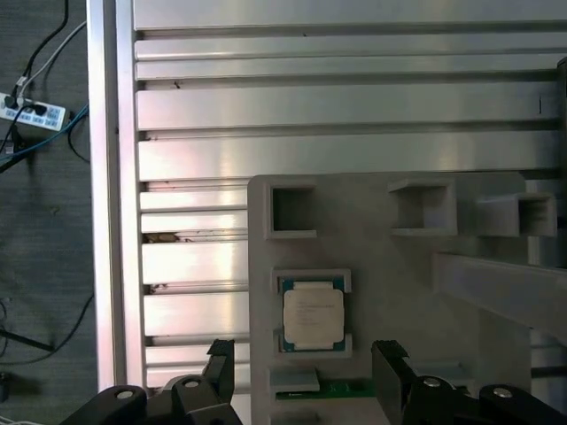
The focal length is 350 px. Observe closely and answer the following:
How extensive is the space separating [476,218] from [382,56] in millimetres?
147

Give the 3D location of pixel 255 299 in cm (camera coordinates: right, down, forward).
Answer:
(-2.1, 6.2, 26.4)

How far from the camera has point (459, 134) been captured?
0.907ft

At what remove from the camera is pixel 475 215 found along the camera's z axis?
0.886ft

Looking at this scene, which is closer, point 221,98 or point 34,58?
point 221,98

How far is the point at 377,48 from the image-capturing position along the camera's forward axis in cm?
27.6

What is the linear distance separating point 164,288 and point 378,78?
0.774 ft

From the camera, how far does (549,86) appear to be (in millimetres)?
279

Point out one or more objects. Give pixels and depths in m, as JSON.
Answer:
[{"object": "slatted aluminium table", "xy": [354, 106], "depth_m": 0.275}, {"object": "cpu", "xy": [313, 316], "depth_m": 0.250}]

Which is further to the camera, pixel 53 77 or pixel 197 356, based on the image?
pixel 53 77

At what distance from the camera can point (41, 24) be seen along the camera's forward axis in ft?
3.57

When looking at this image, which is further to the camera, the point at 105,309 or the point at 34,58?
the point at 34,58

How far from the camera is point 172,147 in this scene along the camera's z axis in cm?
27.1

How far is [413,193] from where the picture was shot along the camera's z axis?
0.877 feet

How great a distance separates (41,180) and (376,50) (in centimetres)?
115.3

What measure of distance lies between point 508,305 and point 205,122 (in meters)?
0.23

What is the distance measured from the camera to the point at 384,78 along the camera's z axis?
276 millimetres

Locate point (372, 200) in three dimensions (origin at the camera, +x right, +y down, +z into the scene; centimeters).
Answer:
(6.8, -1.2, 26.8)
